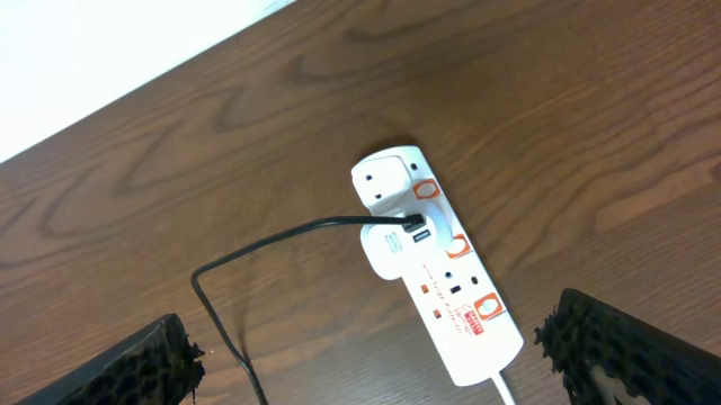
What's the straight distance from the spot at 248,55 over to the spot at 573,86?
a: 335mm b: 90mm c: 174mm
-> a
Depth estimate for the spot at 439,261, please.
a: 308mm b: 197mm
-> a
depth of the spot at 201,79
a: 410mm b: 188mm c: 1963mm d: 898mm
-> a
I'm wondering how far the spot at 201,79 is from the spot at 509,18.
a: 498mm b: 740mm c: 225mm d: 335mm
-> d
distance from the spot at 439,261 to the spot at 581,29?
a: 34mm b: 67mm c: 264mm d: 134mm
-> c
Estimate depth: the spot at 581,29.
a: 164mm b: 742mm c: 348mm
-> c
